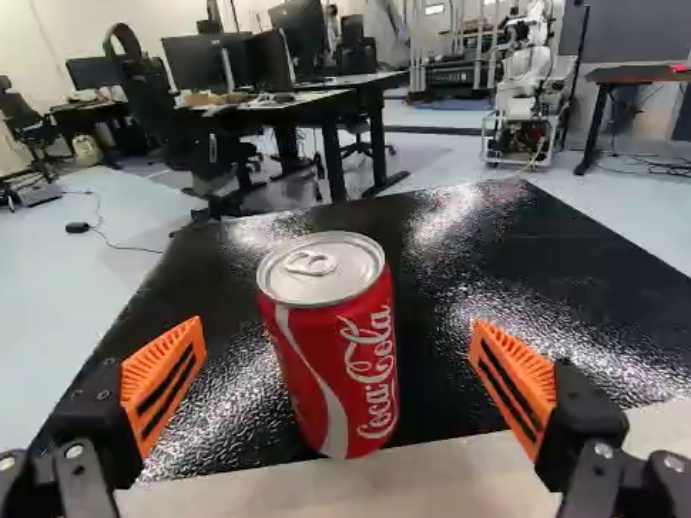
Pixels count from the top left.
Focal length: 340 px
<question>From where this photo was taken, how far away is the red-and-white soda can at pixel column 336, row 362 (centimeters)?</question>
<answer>13.9</answer>
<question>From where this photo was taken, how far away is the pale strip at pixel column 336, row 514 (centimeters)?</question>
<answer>15.4</answer>
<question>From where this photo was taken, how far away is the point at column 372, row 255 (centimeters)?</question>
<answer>15.0</answer>
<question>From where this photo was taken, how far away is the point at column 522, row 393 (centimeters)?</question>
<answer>13.4</answer>
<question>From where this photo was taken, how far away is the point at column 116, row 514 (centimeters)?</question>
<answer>8.7</answer>
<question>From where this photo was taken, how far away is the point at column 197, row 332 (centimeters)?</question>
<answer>17.2</answer>
